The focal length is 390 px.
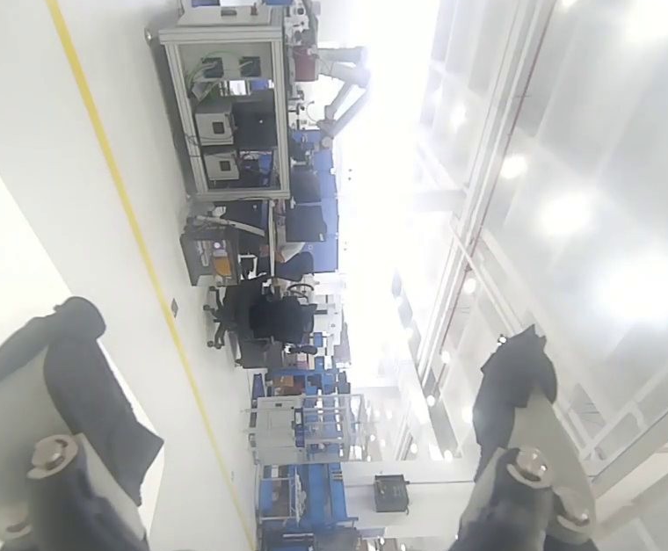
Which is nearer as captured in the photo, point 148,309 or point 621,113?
point 148,309

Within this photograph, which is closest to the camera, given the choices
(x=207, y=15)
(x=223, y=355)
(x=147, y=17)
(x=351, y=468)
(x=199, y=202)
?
(x=147, y=17)

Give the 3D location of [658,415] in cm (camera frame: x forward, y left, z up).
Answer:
(393.8, -317.4, -141.3)

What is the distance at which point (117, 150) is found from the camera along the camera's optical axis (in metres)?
2.23

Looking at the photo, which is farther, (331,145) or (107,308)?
(331,145)

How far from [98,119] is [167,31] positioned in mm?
1194

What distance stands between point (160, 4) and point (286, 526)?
6.30 meters

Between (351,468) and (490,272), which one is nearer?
(490,272)

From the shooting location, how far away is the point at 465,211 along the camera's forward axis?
6117 mm

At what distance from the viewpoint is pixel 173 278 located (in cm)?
293.0

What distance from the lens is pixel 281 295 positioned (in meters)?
4.35

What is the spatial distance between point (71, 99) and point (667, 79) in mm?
4368

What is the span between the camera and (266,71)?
10.363 feet

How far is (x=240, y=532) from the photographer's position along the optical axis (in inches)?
176.31

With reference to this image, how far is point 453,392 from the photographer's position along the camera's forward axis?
22.823ft

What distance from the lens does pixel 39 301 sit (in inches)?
18.26

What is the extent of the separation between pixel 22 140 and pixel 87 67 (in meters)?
0.73

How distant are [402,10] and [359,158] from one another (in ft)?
6.23

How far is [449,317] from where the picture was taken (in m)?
6.76

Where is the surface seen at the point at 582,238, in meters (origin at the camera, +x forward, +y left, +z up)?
(4.563, -2.670, 0.343)

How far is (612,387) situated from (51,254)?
207.40 inches

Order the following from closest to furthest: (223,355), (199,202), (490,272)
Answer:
(199,202)
(223,355)
(490,272)

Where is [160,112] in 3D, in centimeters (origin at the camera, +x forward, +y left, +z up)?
(294.2, 127.3, 114.5)
